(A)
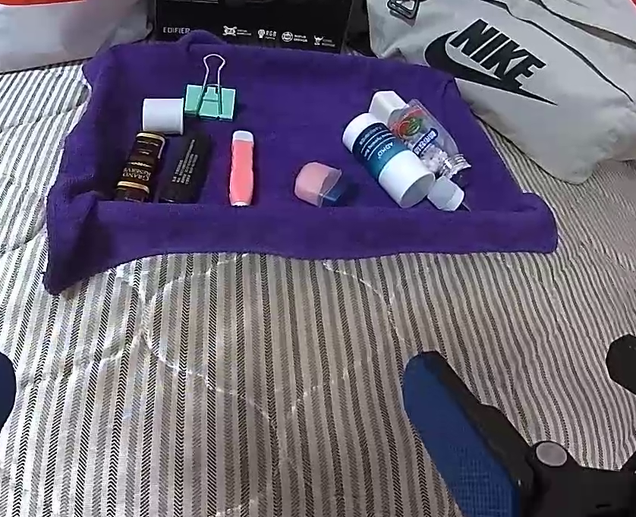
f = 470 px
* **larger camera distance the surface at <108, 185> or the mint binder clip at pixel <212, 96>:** The mint binder clip at pixel <212, 96>
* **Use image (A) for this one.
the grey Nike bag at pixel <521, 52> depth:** 39.4 cm
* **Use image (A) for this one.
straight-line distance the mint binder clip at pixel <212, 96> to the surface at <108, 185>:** 13.2 cm
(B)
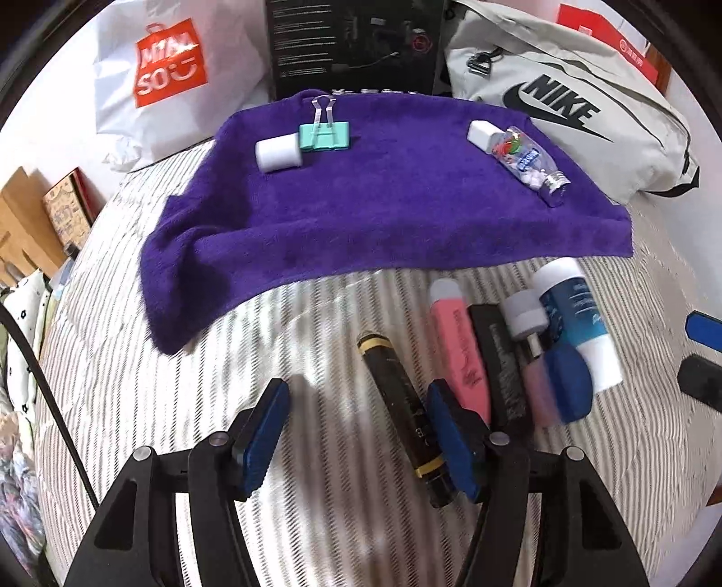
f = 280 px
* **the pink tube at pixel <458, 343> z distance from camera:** 12.2 cm
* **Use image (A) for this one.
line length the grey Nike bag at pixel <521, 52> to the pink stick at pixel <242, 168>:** 29.9 cm
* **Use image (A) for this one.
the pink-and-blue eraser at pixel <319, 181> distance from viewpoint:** 32.1 cm
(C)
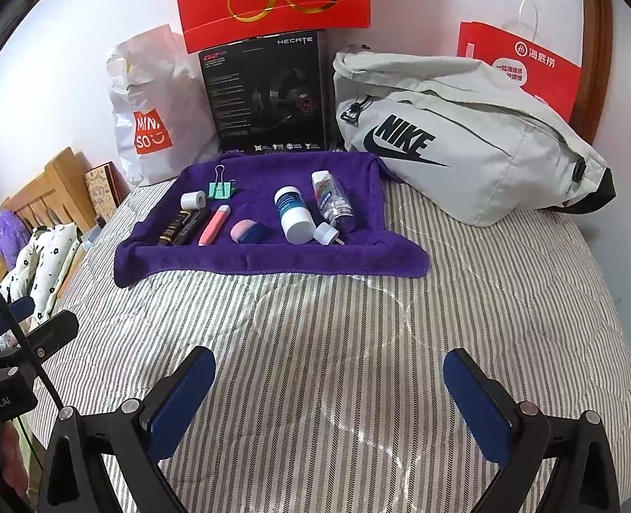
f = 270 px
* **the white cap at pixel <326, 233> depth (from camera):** 29.1 cm
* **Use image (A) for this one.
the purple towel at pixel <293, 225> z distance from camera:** 28.2 cm
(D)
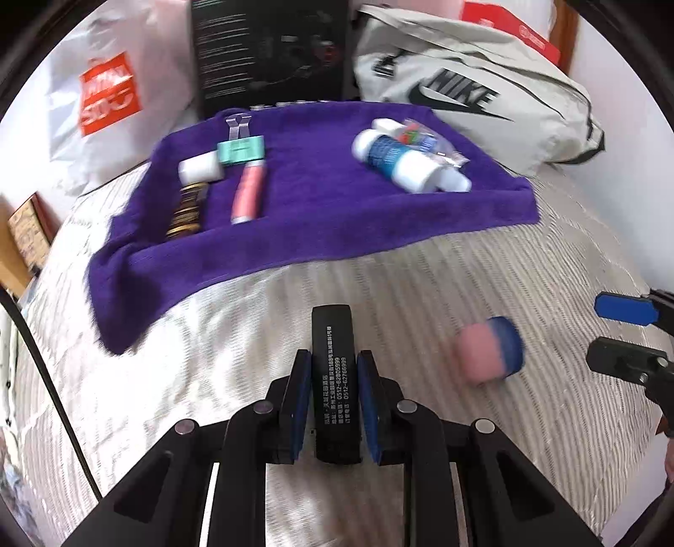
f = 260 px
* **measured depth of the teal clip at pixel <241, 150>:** 21.5 cm
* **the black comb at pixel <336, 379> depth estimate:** 11.3 cm
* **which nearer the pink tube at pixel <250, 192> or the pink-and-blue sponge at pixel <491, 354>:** The pink-and-blue sponge
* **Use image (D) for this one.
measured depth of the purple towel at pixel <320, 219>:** 13.8 cm
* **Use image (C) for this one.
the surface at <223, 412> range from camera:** 19.6 cm
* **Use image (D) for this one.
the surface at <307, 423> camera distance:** 11.2 cm
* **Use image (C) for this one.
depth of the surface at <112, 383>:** 21.4 cm
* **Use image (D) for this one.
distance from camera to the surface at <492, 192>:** 16.3 cm
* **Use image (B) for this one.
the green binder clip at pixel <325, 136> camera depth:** 20.5 cm
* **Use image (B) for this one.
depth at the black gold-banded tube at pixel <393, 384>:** 11.3 cm
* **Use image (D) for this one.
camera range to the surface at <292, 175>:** 21.0 cm
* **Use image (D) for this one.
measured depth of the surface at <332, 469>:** 10.1 cm
